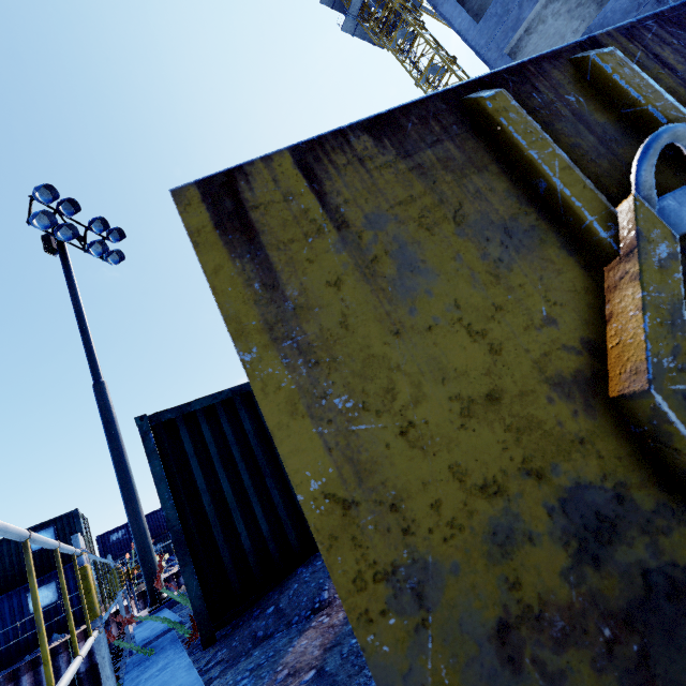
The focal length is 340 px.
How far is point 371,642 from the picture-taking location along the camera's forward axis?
1.63 feet

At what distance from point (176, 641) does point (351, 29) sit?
4322cm

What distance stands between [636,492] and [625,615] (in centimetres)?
18

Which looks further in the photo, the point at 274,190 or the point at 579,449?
the point at 274,190

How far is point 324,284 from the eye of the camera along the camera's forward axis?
686 millimetres

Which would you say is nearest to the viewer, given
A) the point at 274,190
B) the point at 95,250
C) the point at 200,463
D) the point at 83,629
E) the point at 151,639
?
the point at 274,190

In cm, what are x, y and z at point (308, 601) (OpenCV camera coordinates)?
(-32, 240, 317)

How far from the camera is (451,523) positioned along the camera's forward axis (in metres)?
0.55

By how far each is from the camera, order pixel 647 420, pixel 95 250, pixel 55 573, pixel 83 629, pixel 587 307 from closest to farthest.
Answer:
pixel 647 420, pixel 587 307, pixel 95 250, pixel 83 629, pixel 55 573

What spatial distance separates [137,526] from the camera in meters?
8.10

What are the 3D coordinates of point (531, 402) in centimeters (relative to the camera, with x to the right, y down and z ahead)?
(33, 11, 61)

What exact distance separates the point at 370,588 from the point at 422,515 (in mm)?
133

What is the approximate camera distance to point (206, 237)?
72 centimetres

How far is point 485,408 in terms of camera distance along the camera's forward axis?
61 centimetres

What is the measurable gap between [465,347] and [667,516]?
1.34 feet

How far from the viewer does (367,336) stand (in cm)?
65

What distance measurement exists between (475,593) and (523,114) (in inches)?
37.6

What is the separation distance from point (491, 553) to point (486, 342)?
0.35 m

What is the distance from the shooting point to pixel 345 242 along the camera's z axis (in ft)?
2.36

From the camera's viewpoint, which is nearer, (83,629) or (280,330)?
(280,330)

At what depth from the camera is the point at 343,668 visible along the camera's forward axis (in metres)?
1.96

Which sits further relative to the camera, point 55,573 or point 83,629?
point 55,573

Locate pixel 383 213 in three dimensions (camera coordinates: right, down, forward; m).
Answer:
(0.09, -0.28, 0.74)
